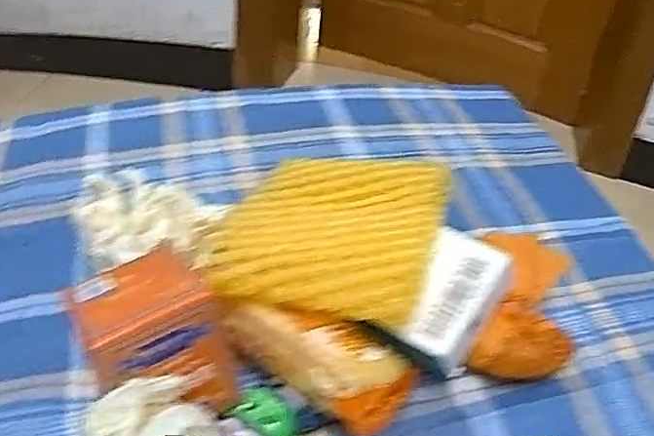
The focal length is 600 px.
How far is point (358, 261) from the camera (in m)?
0.206
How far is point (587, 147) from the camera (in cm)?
138.3
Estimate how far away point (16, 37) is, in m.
1.403
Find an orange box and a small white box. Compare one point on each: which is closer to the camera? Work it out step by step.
Orange box: pixel (142, 318), depth ≈ 17.6 cm
Small white box: pixel (468, 278), depth ≈ 22.4 cm
Compare the depths: 17.6 < 22.4
Closer: orange box
